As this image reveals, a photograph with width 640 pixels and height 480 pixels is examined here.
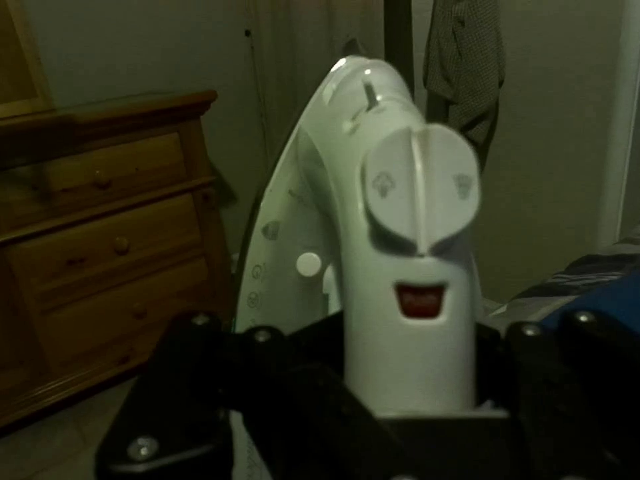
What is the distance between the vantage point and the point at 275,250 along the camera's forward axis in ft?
0.63

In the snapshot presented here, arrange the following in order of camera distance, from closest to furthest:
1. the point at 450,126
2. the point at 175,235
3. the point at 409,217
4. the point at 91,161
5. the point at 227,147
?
1. the point at 409,217
2. the point at 91,161
3. the point at 450,126
4. the point at 175,235
5. the point at 227,147

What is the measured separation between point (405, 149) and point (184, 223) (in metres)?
1.60

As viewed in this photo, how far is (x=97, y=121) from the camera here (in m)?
1.38

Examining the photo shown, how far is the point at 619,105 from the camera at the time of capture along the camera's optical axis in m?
1.21

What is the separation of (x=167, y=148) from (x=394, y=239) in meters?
1.55

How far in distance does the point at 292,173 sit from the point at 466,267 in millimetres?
87

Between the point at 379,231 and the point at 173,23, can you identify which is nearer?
the point at 379,231

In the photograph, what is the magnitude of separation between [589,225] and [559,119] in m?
0.30

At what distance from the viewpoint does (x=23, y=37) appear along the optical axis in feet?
5.07

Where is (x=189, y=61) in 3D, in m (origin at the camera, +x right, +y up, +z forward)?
(-0.539, 0.737, 1.993)

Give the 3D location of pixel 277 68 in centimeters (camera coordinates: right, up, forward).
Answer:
(-18.4, 74.1, 210.7)

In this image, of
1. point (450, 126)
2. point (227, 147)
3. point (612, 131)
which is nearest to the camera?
point (612, 131)

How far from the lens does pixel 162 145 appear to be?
1537mm

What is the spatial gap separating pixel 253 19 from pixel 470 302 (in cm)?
223.2

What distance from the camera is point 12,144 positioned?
1.27 m

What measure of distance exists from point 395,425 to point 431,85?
1.60m

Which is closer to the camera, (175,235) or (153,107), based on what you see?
(153,107)

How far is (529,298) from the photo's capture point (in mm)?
547

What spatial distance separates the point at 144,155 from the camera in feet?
4.95

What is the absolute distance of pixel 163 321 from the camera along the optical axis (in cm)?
168.6

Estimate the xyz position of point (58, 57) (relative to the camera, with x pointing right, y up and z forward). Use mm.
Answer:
(-926, 646, 1681)

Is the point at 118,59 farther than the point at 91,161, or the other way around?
the point at 118,59
